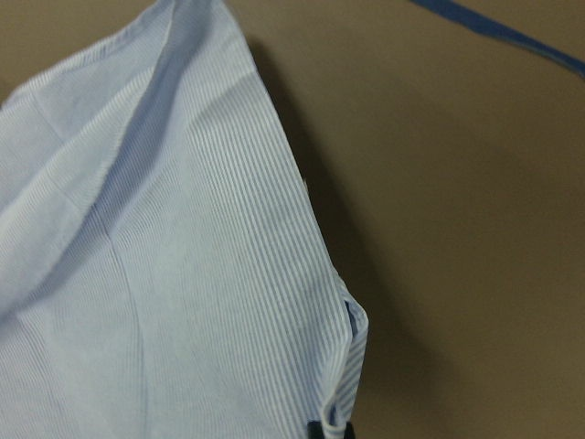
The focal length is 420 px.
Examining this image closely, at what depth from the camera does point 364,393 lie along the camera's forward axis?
10.06 inches

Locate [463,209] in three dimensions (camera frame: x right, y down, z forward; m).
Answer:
(0.095, -0.005, 0.237)

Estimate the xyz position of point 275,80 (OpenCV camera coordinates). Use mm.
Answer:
(-11, -87, 268)

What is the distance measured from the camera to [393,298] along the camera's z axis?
0.817 feet

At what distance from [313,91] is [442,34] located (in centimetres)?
7.9

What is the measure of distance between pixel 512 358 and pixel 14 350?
33.9 centimetres

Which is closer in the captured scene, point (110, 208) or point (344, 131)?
point (344, 131)

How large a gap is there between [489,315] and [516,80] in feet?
0.42

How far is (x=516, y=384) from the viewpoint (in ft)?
0.76

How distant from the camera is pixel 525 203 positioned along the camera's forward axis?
22.8 centimetres

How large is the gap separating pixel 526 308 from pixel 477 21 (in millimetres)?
159

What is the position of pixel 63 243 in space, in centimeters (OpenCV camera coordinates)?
(-15.9, 1.8, 29.2)

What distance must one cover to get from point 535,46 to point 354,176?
0.386ft

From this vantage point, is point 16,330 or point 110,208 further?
point 16,330

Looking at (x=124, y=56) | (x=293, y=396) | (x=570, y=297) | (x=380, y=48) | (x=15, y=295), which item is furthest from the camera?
(x=15, y=295)

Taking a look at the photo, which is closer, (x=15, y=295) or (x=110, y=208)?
(x=110, y=208)

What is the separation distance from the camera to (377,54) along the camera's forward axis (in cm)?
24.9

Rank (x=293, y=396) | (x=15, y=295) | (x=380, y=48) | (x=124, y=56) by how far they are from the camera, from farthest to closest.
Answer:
(x=15, y=295)
(x=124, y=56)
(x=380, y=48)
(x=293, y=396)

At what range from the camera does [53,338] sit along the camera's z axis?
0.989 feet

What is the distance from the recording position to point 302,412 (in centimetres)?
19.1

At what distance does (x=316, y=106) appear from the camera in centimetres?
26.0

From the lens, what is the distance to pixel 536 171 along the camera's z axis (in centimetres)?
22.6

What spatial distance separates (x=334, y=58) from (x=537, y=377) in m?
0.21
